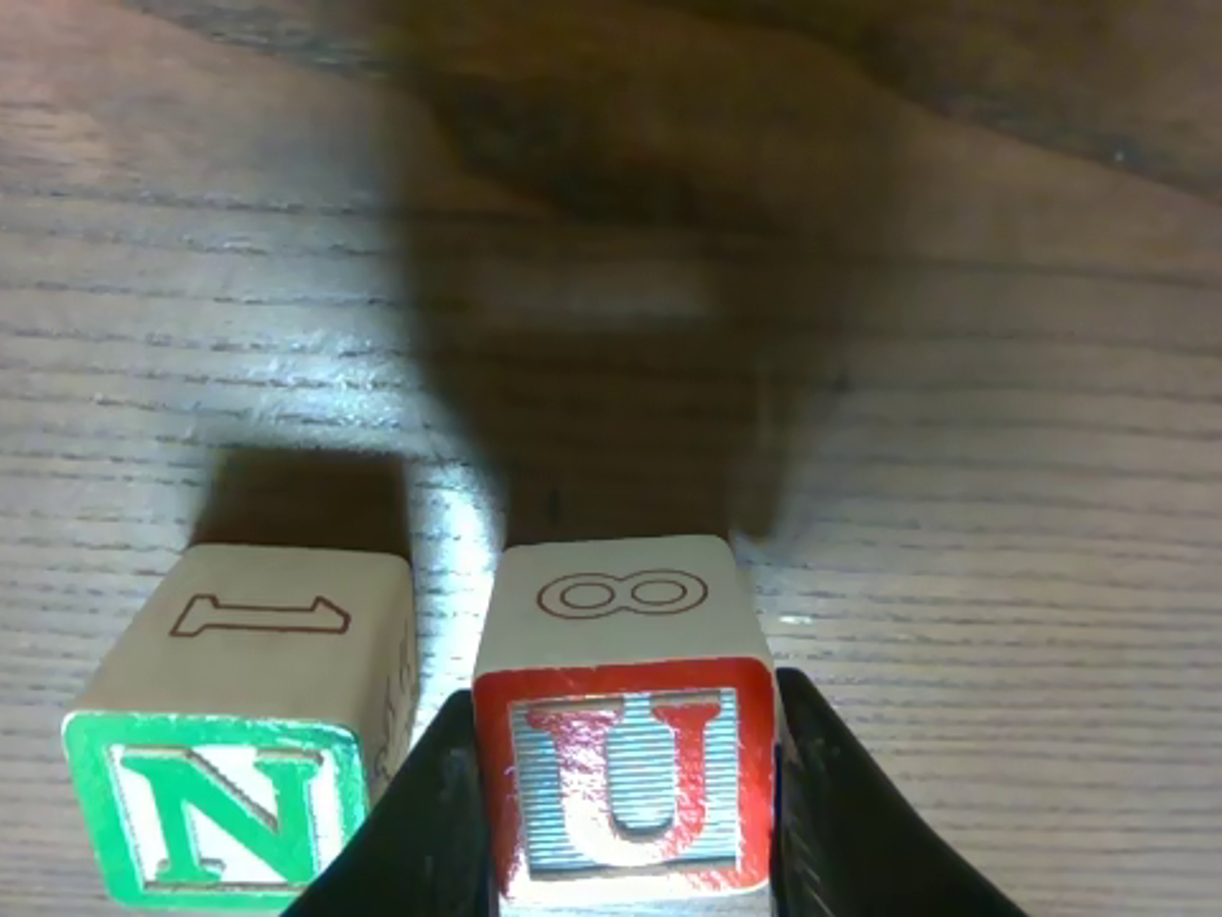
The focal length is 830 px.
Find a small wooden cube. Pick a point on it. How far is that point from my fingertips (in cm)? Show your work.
Where the fingertips would meet: at (603, 758), depth ~ 9.5 cm
Small wooden cube: at (622, 683), depth ~ 8.2 cm
Forward = object depth - fingertip depth = 8.2 - 9.5 = -1.3 cm
Right of the fingertips ~ 0.2 cm
Down from the fingertips ~ -1.2 cm
Total distance = sqrt(forward**2 + right**2 + down**2) = sqrt((-1.3)**2 + 0.2**2 + (-1.2)**2) = 1.8 cm
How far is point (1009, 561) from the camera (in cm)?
11.3
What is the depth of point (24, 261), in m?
0.090
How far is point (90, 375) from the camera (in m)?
0.096
